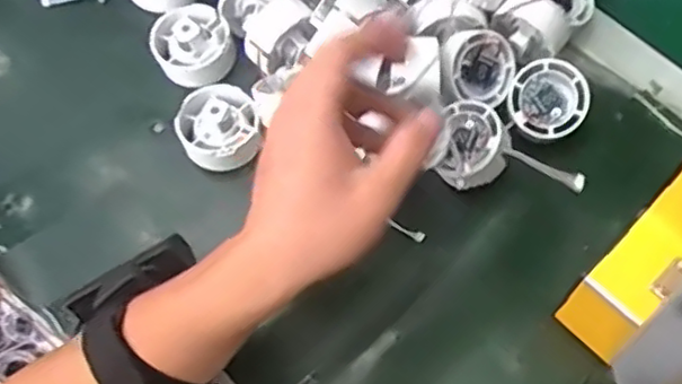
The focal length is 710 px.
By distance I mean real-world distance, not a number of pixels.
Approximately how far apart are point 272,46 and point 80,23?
0.18 m

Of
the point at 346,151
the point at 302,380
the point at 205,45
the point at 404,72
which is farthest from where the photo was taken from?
the point at 205,45

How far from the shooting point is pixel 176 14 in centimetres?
51.7

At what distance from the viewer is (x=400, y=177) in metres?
0.34

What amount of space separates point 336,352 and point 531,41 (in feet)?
0.84

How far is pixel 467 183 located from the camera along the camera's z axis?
0.46 meters

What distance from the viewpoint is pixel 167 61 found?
516 millimetres

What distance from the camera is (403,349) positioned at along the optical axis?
1.438ft

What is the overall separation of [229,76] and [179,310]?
0.695 feet

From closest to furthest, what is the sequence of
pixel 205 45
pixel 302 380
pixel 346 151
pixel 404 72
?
pixel 346 151 < pixel 302 380 < pixel 404 72 < pixel 205 45

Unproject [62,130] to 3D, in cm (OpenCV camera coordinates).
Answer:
(-21.5, -4.7, 57.8)

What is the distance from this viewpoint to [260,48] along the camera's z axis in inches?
19.84

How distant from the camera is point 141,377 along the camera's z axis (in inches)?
14.16

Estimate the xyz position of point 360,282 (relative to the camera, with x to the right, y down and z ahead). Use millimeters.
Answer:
(12, 58, 447)

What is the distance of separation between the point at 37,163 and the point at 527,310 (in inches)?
15.47

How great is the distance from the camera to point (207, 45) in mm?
519

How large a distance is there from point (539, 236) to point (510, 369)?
0.10m

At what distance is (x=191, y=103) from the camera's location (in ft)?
1.63

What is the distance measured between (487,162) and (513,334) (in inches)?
4.41

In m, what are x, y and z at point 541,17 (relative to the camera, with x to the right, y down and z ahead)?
(0.140, -0.121, 0.491)

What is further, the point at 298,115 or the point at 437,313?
the point at 437,313

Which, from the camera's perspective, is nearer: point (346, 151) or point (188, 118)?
point (346, 151)

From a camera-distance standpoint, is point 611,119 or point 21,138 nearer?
point 611,119
